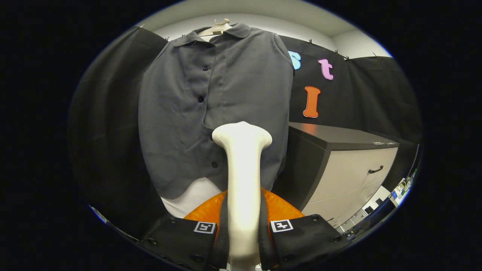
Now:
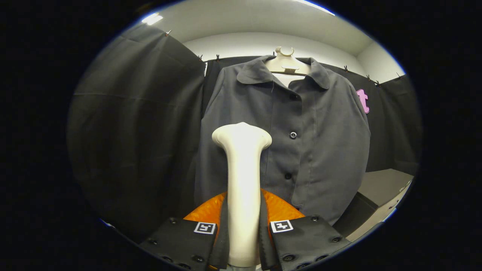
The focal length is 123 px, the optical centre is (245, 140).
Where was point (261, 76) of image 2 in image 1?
[190, 39]
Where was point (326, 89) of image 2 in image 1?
[242, 38]
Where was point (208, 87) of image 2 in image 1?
hidden
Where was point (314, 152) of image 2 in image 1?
[223, 80]
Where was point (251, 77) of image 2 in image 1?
[184, 41]
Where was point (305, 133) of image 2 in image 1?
[215, 67]
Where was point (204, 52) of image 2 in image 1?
[171, 35]
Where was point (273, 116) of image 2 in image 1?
[192, 61]
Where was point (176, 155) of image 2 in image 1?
hidden
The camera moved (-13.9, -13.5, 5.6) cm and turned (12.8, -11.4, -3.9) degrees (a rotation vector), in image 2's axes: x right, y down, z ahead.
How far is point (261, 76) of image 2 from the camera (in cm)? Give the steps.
In image 1: (190, 39)
Lens distortion: too large to triangulate
Depth ≈ 27.5 cm
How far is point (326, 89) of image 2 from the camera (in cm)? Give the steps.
In image 1: (242, 38)
Lens distortion: too large to triangulate
Depth ≈ 24.4 cm
